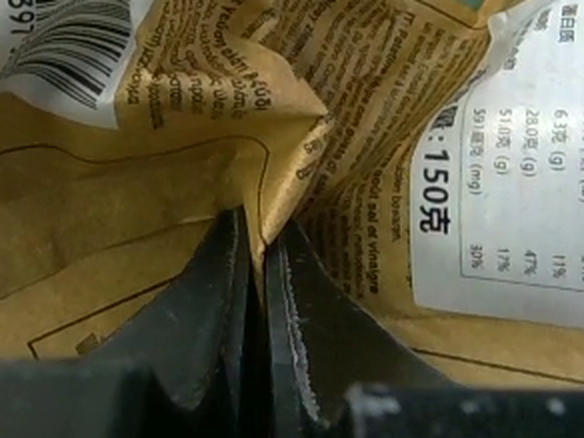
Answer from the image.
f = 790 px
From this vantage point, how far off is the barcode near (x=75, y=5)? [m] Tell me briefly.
Its depth is about 0.106 m.
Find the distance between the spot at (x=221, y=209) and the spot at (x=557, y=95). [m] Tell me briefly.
That's roughly 0.065 m.
